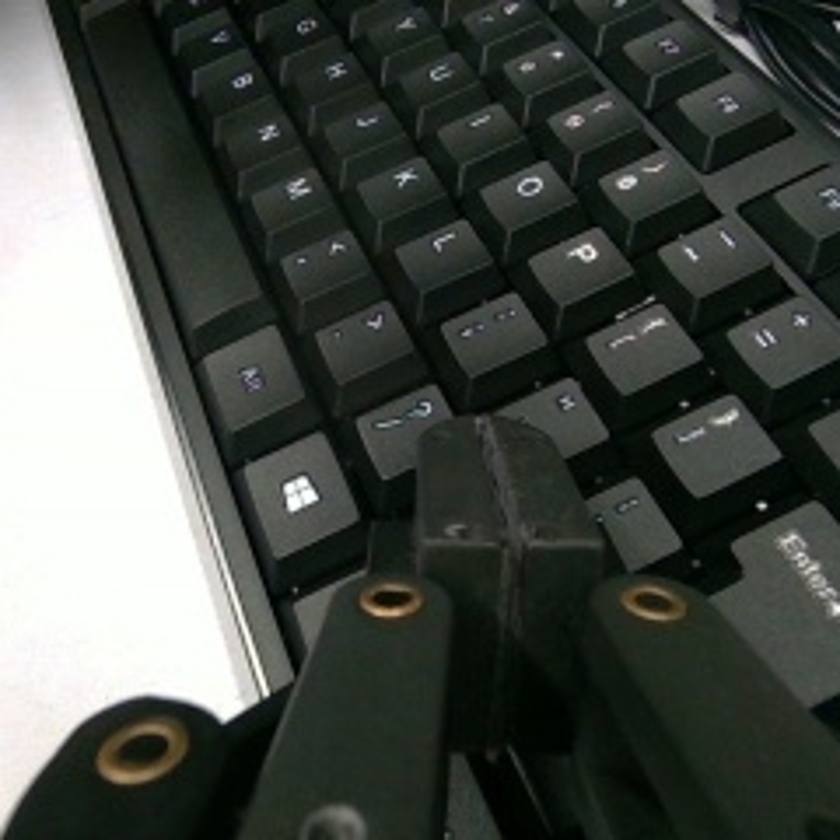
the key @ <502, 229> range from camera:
13.5 cm.
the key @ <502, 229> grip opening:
1.7 cm.
